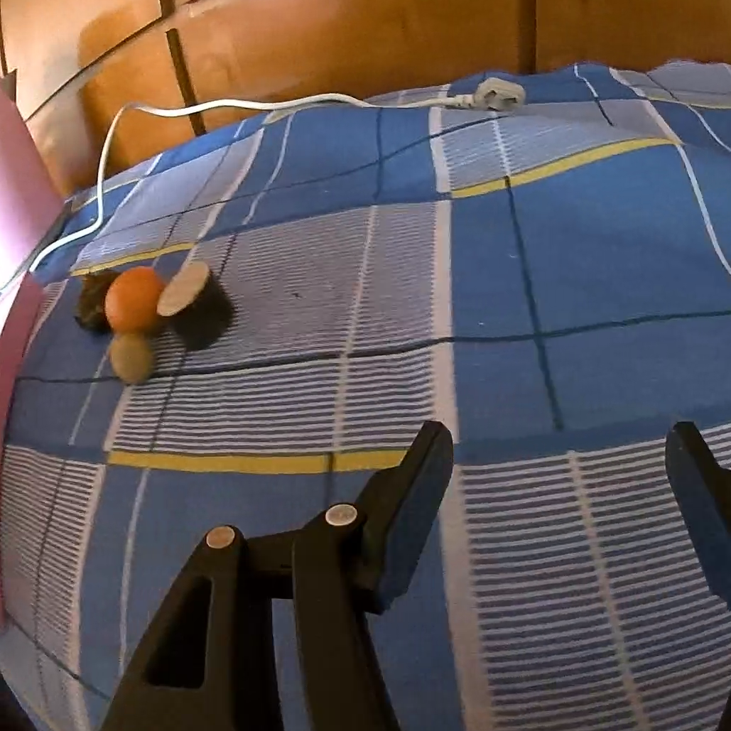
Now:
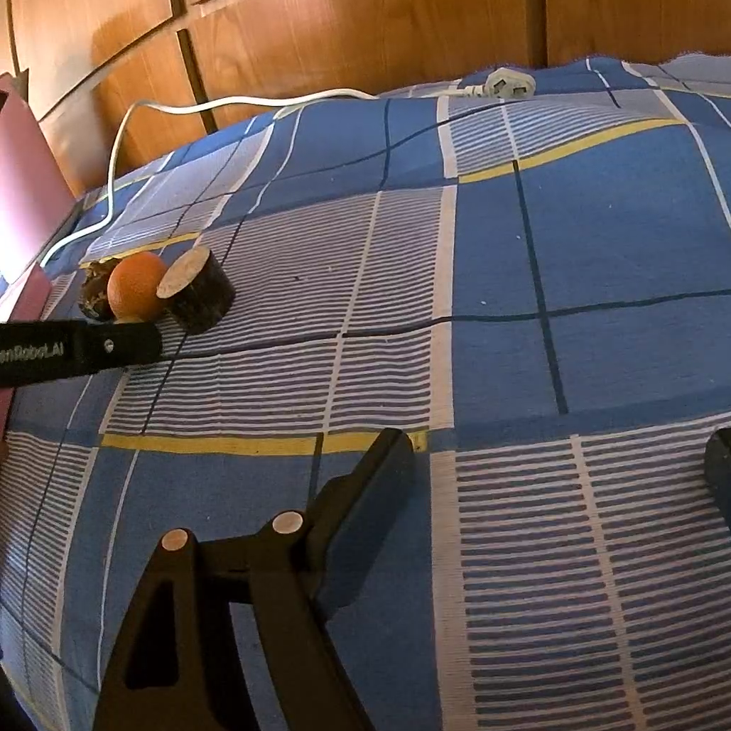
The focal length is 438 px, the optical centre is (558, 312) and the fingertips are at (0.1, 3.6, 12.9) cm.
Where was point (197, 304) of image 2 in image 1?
[198, 320]
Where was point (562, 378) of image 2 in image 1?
[557, 397]
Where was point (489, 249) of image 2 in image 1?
[484, 268]
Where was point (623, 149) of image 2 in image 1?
[613, 168]
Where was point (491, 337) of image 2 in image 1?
[490, 357]
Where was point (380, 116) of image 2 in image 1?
[372, 125]
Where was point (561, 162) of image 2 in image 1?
[553, 179]
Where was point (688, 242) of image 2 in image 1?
[674, 263]
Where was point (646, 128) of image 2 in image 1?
[636, 147]
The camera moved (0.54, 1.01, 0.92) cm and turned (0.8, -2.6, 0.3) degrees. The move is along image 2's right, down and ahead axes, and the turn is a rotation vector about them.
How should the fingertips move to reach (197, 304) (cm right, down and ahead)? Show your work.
In image 1: (198, 320)
Lens distortion: too large to triangulate
Depth by eye ≈ 14.4 cm
Right of the camera ≈ -15.9 cm
Down from the camera ≈ -0.3 cm
From the fingertips = (right, down, depth) - fingertips = (-15.9, -0.3, 14.4) - (0.1, 3.6, 12.9) = (-16.0, -3.9, 1.5) cm
Would the fingertips close on that exact spot? no
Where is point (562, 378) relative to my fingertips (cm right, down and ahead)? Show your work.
In image 1: (557, 397)
Lens distortion: small
Without the rotation = (557, 397) rotated by (-0.8, 2.6, -0.3) degrees = (577, 403)
Shift in y = 403 - 378 = 25 px
Pixels from centre = 403 - 312 = 91 px
Depth = (focal length * move down - pixels from centre * move ahead) / shift = (438 * 1.01 - 91 * 0.92) / 25 = (442.38 - 83.72) / 25 = 358.66 / 25 = 14.3 cm
Right of the camera = (x - centre x) * depth / focal length = (562 - 558) * 14.3 / 438 = 0.1 cm
Down from the camera = (y - centre y) * depth / focal length = (378 - 312) * 14.3 / 438 = 2.2 cm
From the fingertips = (right, down, depth) - fingertips = (0.1, 2.2, 14.3) - (0.1, 3.6, 12.9) = (0.0, -1.4, 1.4) cm
Would the fingertips close on that exact spot? no
